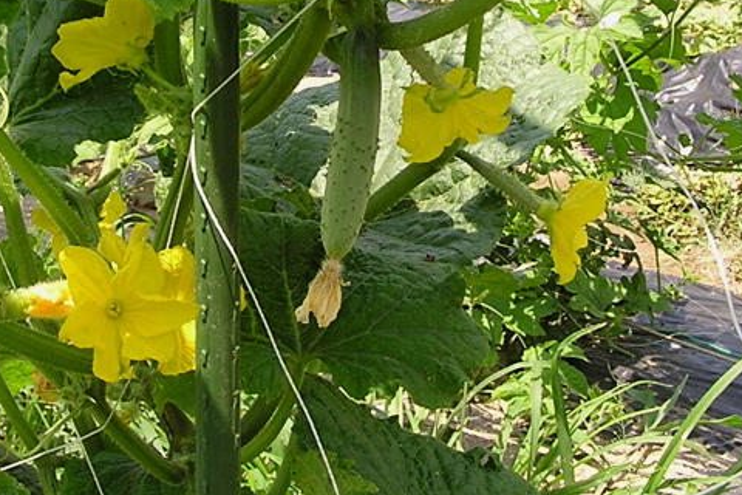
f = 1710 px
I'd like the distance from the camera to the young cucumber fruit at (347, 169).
678mm.
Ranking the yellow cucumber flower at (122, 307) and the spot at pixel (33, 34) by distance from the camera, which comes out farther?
The spot at pixel (33, 34).
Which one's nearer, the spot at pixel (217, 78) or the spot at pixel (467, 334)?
The spot at pixel (217, 78).
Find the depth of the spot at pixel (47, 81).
787mm.
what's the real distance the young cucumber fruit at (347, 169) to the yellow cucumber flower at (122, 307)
104mm.
